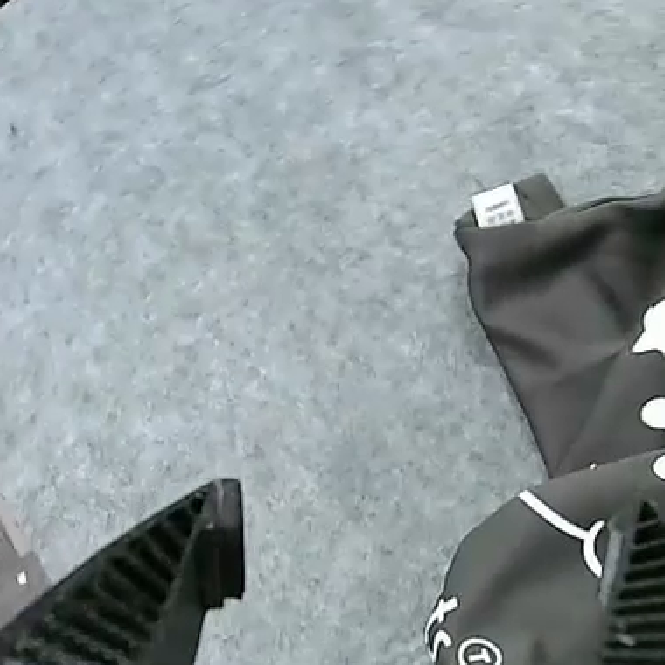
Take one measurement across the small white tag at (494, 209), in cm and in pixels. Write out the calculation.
True span: about 1.6 cm
Edges: (475, 215), (518, 202)
Span in pixels = sqrt((518 - 475)^2 + (215 - 202)^2) = 45 px
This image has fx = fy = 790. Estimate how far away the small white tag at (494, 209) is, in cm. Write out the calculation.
Distance from the camera = focal length * true span / span in pixels = 790 * 1.6 / 45 = 28.1 cm
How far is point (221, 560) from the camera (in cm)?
12.0
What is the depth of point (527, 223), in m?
0.293
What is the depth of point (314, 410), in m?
0.300
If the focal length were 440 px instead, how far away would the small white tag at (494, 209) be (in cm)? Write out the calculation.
Distance from the camera = focal length * true span / span in pixels = 440 * 1.6 / 45 = 15.6 cm
